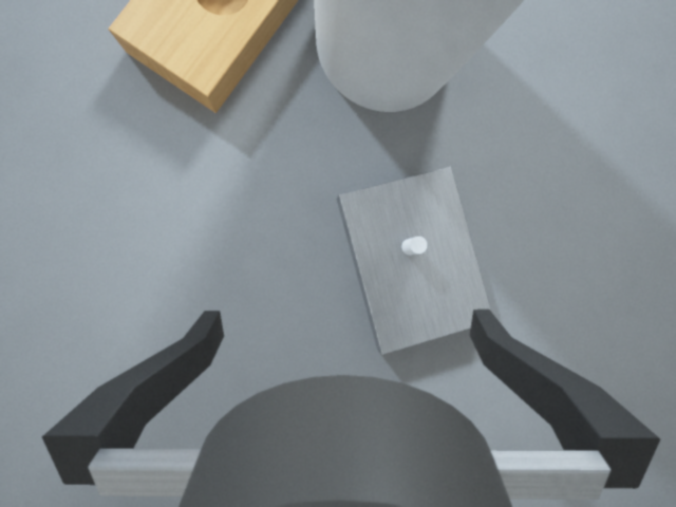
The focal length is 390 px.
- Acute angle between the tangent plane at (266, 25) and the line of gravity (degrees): 1
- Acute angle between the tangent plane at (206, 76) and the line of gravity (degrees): 90
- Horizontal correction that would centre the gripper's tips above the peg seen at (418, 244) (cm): 5
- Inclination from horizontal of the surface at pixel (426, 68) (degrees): 87
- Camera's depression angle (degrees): 84
